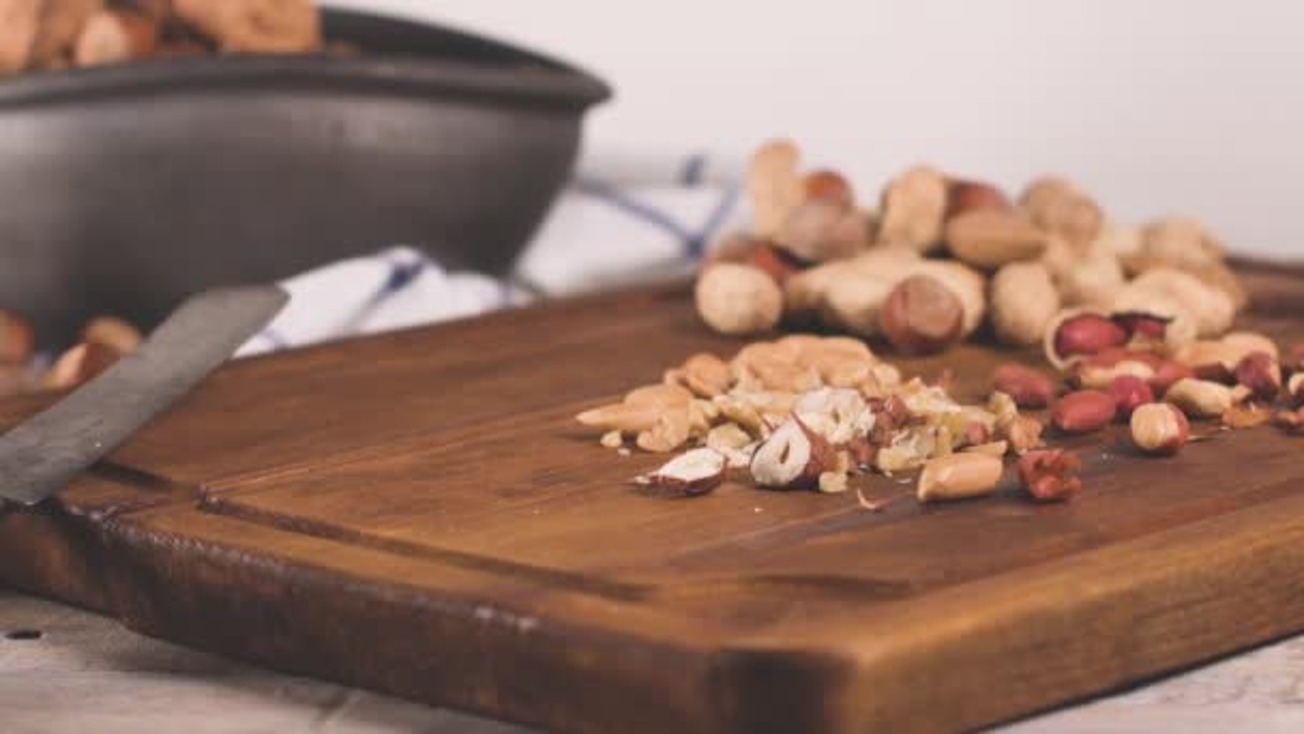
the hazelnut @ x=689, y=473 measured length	0.017m
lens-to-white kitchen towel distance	0.972m
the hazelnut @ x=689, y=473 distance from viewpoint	0.647m
